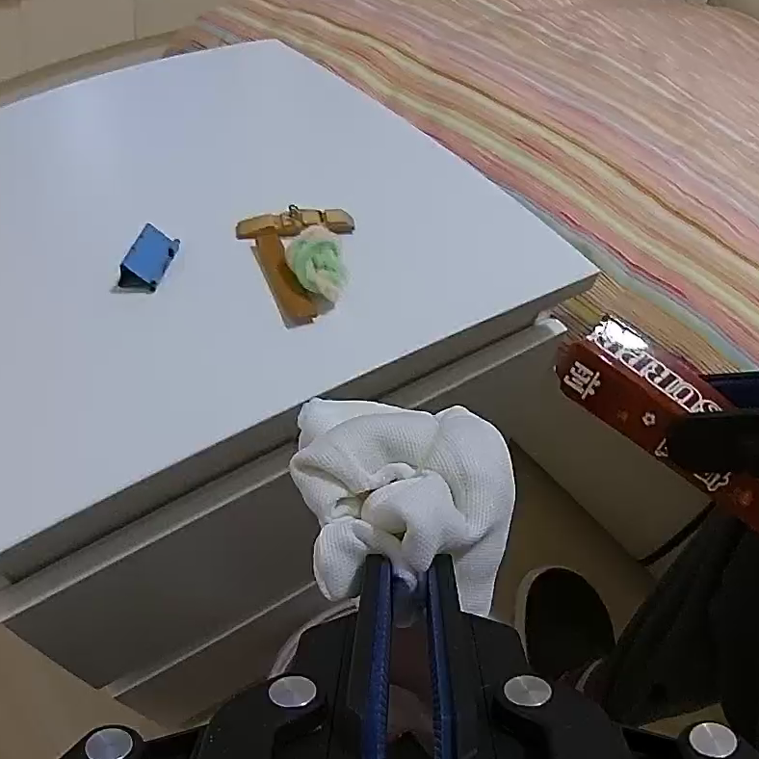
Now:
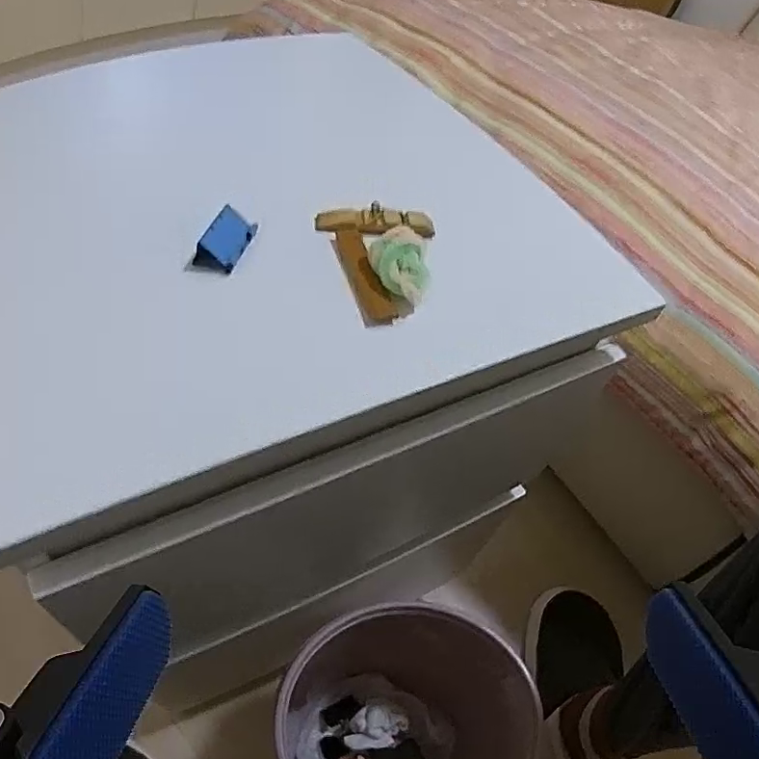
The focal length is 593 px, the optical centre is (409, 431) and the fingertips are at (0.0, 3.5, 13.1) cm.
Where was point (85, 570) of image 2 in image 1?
[46, 590]
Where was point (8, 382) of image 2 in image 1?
out of view
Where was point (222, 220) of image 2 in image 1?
[143, 239]
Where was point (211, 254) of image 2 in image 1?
[135, 274]
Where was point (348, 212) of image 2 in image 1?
[267, 217]
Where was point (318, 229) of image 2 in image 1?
[239, 237]
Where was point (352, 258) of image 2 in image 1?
[271, 262]
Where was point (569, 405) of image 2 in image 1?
[518, 383]
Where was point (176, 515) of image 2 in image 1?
[129, 528]
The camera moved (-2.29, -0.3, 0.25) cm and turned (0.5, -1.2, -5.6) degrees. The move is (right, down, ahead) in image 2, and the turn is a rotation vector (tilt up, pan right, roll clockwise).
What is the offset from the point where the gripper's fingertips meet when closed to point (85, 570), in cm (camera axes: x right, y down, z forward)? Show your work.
Same point in image 1: (46, 590)
Lens distortion: too large to triangulate
Estimated depth: about 20.4 cm
Right of the camera: about -12.7 cm
Down from the camera: about 5.5 cm
Offset = (right, down, depth) - fingertips = (-12.7, 5.5, 20.4) - (0.0, 3.5, 13.1) = (-12.7, 2.0, 7.3) cm
Between the fingers? no
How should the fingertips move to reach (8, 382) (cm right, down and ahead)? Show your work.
Same point in image 1: out of view, so can't triangulate
Estimated depth: about 19.1 cm
Right of the camera: about -15.5 cm
Down from the camera: about -1.9 cm
Offset = (right, down, depth) - fingertips = (-15.5, -1.9, 19.1) - (0.0, 3.5, 13.1) = (-15.5, -5.4, 6.0) cm
Between the fingers? no
